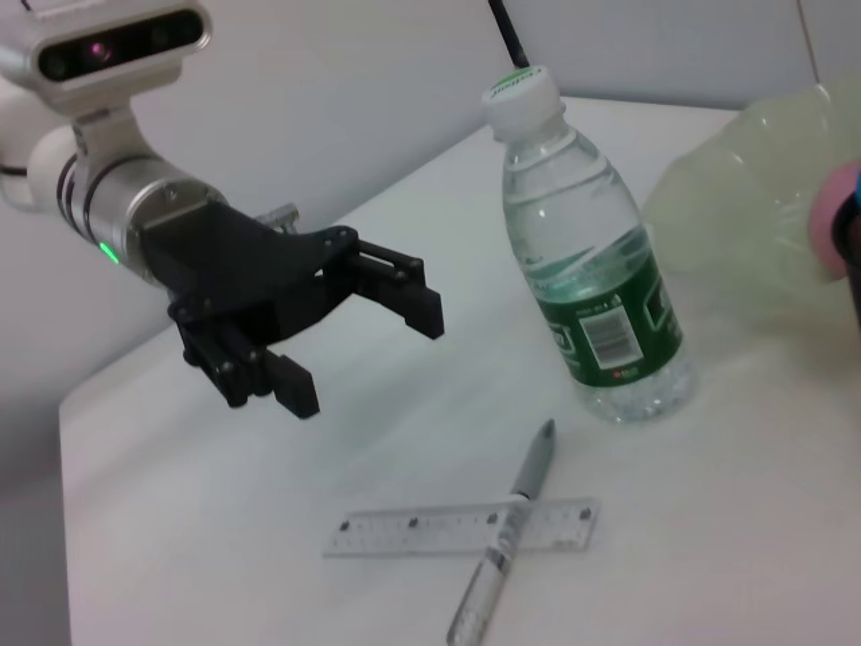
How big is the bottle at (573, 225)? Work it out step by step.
True span ~ 17.7 cm
Opposite edges: (512, 73), (650, 417)
Span in pixels = sqrt((650 - 512)**2 + (417 - 73)**2) = 371 px
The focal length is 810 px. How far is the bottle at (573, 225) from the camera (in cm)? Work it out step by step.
Distance = focal length * true span / span in pixels = 810 * 17.7 / 371 = 38.6 cm
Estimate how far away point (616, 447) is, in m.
0.40
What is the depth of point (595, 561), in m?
0.35
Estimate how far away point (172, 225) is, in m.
0.35
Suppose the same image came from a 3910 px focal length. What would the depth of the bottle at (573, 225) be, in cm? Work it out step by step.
Distance = focal length * true span / span in pixels = 3910 * 17.7 / 371 = 186.5 cm
